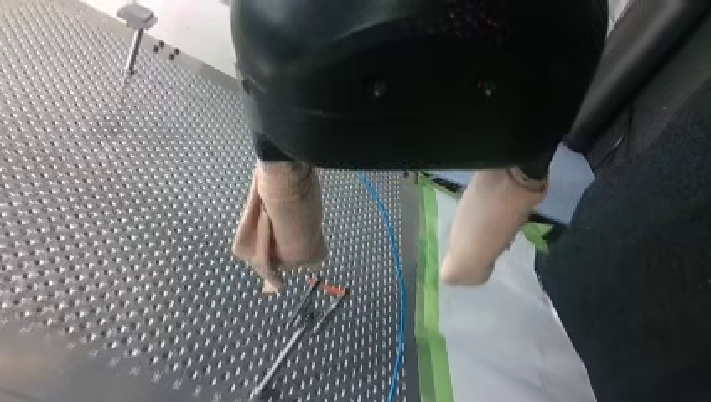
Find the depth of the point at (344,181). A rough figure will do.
The depth is 91 centimetres.
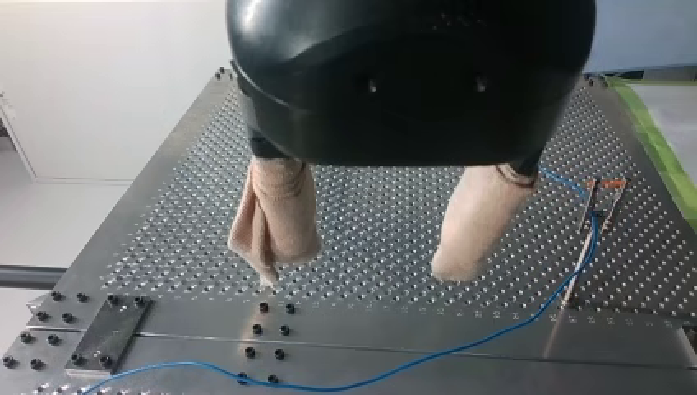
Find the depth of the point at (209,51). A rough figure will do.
The depth is 152 centimetres.
